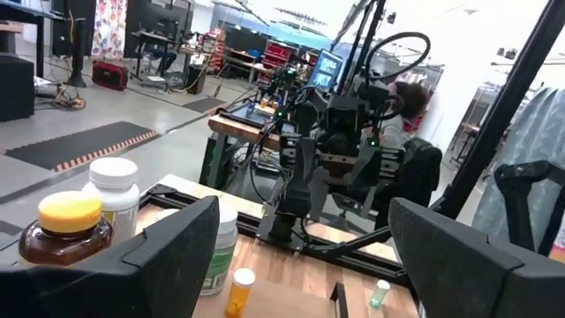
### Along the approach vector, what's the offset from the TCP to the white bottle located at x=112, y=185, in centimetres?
~21.2cm

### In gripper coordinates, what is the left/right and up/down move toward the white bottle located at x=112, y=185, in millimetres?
Left 216mm; down 88mm

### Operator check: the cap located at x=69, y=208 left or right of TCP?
Left

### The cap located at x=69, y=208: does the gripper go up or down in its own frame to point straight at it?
Down

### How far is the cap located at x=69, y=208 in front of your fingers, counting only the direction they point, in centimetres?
~12.8cm

